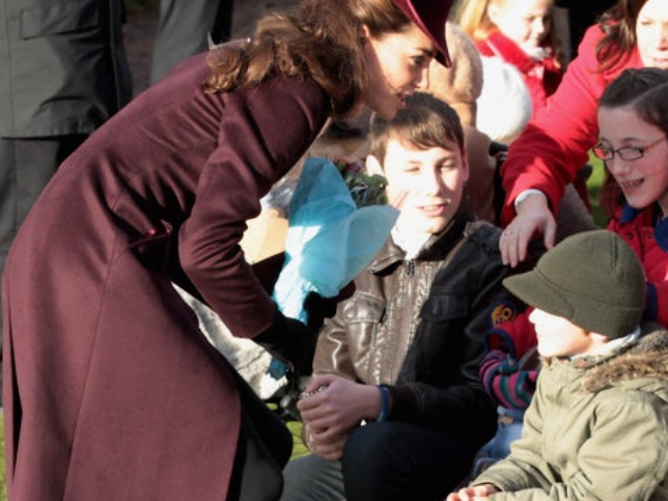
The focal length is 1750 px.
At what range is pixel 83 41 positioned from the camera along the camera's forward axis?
21.7ft

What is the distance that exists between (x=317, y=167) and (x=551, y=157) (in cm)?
108

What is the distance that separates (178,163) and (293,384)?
2.71 ft

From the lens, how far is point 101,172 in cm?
367

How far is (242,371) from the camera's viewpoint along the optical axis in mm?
4354

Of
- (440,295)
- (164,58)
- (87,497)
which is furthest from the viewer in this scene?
(164,58)

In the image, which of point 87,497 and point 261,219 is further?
point 261,219

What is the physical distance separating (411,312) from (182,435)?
1135 millimetres

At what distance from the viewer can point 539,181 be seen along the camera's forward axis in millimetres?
4987

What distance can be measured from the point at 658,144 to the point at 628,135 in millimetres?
80

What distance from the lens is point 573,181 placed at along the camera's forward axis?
5.41 metres

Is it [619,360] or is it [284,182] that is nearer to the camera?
[619,360]

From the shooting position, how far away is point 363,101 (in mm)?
3739

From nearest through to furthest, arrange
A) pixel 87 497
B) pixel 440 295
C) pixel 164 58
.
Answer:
pixel 87 497
pixel 440 295
pixel 164 58

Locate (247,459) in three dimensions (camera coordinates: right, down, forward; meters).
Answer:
(-0.18, 0.44, 3.64)

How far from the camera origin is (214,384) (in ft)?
11.8

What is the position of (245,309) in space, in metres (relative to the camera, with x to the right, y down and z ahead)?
(-0.19, 0.13, 3.69)

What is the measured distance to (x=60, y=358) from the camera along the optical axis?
142 inches

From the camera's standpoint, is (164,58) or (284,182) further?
(164,58)

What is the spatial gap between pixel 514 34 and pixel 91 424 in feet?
10.6

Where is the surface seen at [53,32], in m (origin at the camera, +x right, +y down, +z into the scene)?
(-1.04, -0.81, 6.55)

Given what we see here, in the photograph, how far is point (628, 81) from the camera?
442 cm

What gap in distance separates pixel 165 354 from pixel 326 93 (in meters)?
0.63
